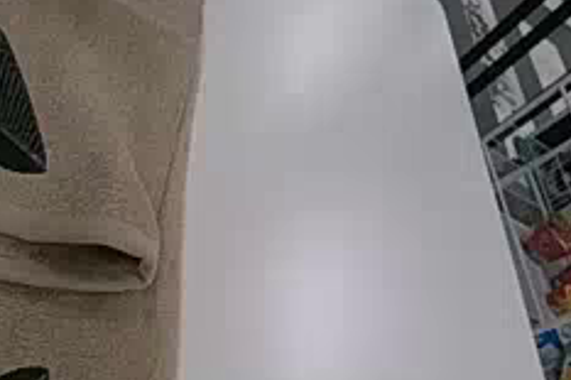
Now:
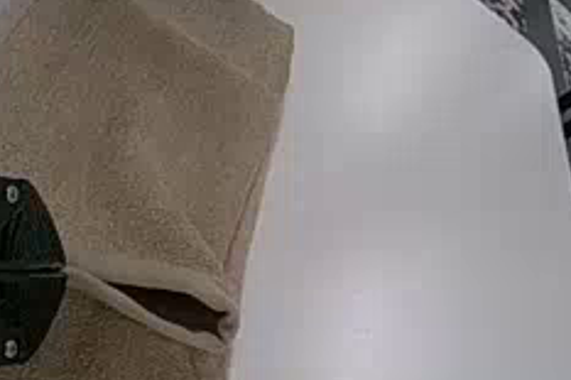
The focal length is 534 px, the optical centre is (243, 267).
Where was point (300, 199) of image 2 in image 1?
[231, 113]
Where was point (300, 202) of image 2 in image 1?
[231, 115]
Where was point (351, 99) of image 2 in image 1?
[267, 32]
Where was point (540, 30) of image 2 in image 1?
out of view
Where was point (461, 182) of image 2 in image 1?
[371, 101]
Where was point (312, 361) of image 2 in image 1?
[256, 238]
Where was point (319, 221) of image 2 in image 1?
[250, 131]
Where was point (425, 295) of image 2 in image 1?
[347, 190]
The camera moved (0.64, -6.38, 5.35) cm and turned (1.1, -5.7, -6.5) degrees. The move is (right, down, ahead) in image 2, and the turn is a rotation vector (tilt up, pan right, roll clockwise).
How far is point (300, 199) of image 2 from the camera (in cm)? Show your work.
In image 1: (231, 113)
Lens distortion: small
Corrected for the turn = (231, 113) rotated by (-1.1, 5.7, 6.5) degrees = (301, 126)
Parallax in y = 126 - 199 = -73 px
Pixels from centre = 126 - 267 = -141 px
Depth = (focal length * move down - pixels from centre * move ahead) / parallax = (534 * (-6.38) - (-141) * 5.35) / (-73) = (-3406.92 - (-754.35)) / (-73) = -2652.57 / (-73) = 36.3 cm
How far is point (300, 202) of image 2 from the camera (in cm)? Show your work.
In image 1: (231, 115)
Lens distortion: small
Corrected for the turn = (231, 115) rotated by (-1.1, 5.7, 6.5) degrees = (301, 128)
Parallax in y = 128 - 202 = -74 px
Pixels from centre = 128 - 267 = -139 px
Depth = (focal length * move down - pixels from centre * move ahead) / parallax = (534 * (-6.38) - (-139) * 5.35) / (-74) = (-3406.92 - (-743.65)) / (-74) = -2663.27 / (-74) = 36.0 cm
